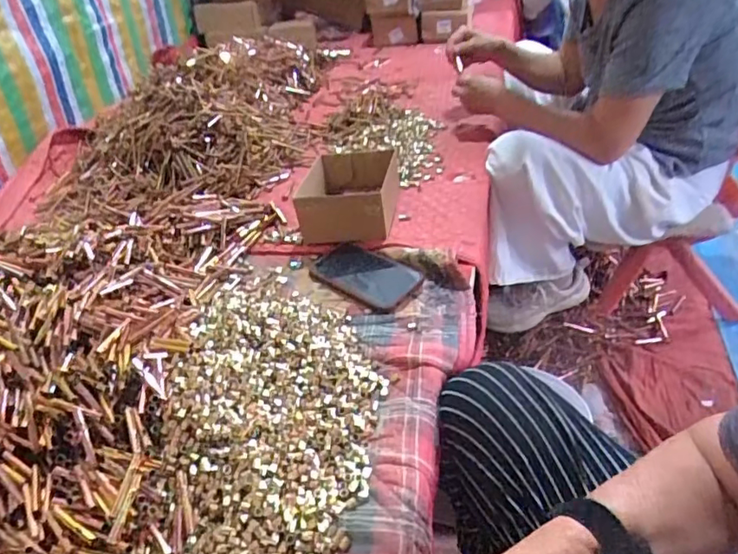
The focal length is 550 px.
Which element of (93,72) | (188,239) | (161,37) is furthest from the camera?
(161,37)

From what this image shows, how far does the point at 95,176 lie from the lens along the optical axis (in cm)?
100.8

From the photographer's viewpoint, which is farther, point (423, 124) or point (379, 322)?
point (423, 124)

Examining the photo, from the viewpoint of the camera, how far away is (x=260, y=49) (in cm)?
135.5

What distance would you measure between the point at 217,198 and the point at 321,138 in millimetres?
309

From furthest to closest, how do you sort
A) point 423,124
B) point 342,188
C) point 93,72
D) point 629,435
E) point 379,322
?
point 93,72, point 423,124, point 629,435, point 342,188, point 379,322

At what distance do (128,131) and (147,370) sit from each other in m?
0.600

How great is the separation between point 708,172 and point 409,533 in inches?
35.54

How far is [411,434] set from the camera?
0.522 m

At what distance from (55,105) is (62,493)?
99.2cm

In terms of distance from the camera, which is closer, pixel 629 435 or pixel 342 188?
pixel 342 188

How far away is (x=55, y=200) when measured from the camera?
3.346 feet

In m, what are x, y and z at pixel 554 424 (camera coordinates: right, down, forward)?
(0.172, 0.137, 0.510)

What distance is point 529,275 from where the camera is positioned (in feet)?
3.515

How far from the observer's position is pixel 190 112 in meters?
0.983

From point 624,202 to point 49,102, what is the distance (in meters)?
1.186

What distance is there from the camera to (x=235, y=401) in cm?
55.0

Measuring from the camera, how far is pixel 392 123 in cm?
112.6

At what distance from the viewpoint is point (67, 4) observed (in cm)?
115.5

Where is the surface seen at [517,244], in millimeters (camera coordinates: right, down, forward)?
(268, -59, 993)

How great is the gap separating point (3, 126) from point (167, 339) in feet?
2.527

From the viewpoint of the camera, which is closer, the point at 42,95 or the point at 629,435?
the point at 629,435

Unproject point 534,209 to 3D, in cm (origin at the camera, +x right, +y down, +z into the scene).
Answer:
(29.4, -12.0, 98.0)
